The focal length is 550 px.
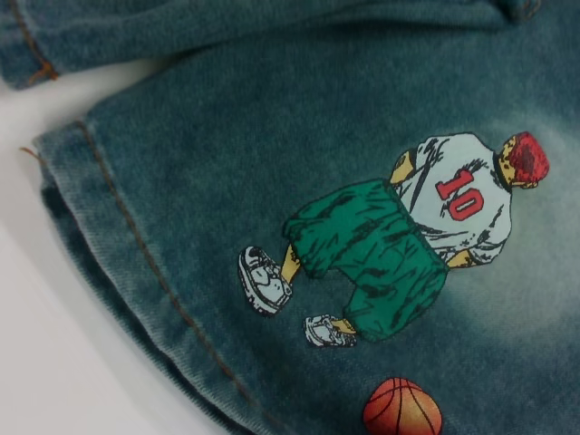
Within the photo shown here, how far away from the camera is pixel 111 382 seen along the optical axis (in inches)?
7.24

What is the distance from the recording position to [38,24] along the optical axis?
187mm

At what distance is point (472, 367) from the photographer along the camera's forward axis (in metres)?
0.238

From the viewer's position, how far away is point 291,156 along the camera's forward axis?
22.7 centimetres

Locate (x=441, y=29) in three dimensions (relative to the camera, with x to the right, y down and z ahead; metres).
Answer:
(0.077, -0.094, 0.272)

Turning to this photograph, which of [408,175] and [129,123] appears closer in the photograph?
[129,123]

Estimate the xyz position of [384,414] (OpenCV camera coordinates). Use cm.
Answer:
(4.0, 7.6, 21.8)

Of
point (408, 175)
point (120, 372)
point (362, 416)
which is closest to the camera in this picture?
point (120, 372)

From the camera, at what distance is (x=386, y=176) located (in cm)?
24.4

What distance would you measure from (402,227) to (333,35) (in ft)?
0.296

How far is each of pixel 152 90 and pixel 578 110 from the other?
9.24 inches

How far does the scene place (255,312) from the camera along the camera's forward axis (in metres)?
0.206

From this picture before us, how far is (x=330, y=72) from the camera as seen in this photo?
24.3 centimetres

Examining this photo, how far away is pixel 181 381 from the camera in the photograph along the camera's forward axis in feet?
0.631

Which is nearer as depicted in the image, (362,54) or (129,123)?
(129,123)

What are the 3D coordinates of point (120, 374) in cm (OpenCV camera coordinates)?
(-5.4, 5.2, 18.6)

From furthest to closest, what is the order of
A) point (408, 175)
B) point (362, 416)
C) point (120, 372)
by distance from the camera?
point (408, 175), point (362, 416), point (120, 372)

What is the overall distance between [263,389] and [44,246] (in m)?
0.090

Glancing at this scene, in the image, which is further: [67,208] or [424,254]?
[424,254]

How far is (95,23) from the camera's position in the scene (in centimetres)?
19.2

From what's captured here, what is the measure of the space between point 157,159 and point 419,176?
0.119 meters

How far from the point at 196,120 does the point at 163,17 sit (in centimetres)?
3.8

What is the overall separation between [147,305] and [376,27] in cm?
16.1
